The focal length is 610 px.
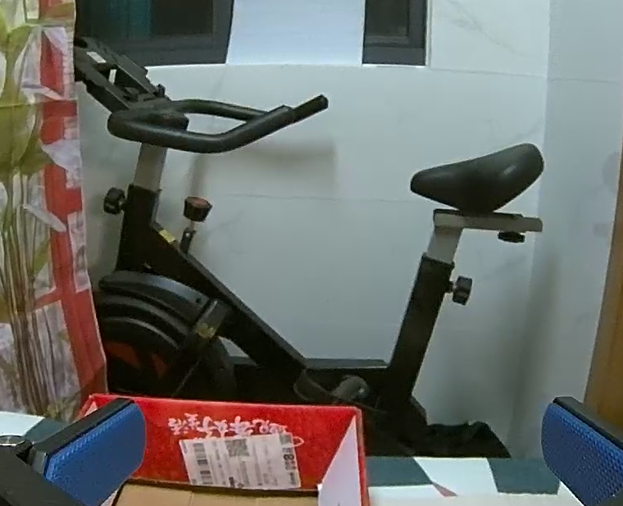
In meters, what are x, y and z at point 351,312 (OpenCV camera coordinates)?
(0.093, 0.141, 1.433)

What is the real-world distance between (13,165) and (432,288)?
0.748 metres

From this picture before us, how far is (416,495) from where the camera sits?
67.8 centimetres

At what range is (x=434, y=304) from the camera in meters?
1.115

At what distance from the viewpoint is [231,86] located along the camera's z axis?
1.351 m

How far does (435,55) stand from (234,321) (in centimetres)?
70.1

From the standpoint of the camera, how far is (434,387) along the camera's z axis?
147.6 cm

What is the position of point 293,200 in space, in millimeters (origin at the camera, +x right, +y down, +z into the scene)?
(-41, -119, 1389)

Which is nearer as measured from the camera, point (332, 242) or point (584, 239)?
point (584, 239)

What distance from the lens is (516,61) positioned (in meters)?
1.229

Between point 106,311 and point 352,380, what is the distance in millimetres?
533

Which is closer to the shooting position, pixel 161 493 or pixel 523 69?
pixel 161 493

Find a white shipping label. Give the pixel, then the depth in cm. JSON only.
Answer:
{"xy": [241, 460], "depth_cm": 65.5}

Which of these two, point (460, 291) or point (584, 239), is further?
point (460, 291)

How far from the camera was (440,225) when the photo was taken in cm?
107.6

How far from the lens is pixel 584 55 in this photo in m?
0.952

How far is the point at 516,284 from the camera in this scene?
137.2 centimetres

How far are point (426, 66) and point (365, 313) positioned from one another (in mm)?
584
